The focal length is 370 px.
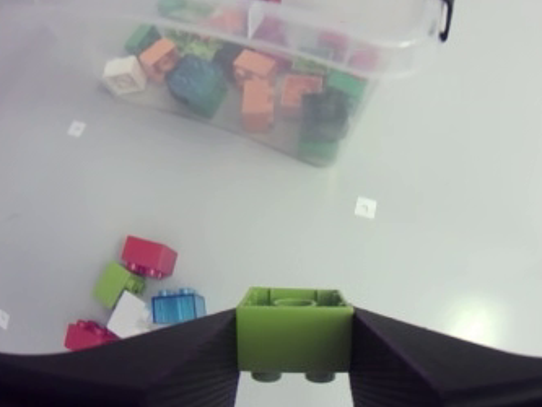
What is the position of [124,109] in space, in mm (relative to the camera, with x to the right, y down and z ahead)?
(-142, -90, 330)

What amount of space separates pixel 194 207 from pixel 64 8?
181 millimetres

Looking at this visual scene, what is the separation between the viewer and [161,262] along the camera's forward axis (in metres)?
0.253

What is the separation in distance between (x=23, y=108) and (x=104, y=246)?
0.697 feet

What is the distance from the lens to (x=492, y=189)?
0.284 metres

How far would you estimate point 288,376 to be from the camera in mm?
248

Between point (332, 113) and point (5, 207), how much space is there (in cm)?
32.5

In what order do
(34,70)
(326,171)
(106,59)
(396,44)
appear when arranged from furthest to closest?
(34,70), (326,171), (106,59), (396,44)

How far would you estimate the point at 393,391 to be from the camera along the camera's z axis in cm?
5.7

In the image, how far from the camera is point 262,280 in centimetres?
27.2

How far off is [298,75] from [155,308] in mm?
176

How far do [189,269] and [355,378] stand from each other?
20.9 centimetres

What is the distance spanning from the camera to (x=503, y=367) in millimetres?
44

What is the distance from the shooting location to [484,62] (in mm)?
330

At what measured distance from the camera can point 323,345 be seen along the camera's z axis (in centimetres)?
9.3

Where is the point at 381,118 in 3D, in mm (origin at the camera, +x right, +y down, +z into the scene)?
(97, -76, 311)

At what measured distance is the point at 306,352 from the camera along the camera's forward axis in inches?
3.69

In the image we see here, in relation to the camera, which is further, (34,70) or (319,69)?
(34,70)

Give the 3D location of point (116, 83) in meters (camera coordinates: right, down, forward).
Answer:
(-0.137, -0.106, 0.295)

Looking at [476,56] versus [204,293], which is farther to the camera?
[476,56]

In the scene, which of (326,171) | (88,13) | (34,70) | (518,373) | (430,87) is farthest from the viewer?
(34,70)

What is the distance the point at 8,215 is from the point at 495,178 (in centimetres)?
46.4

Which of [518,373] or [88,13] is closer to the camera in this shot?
[518,373]
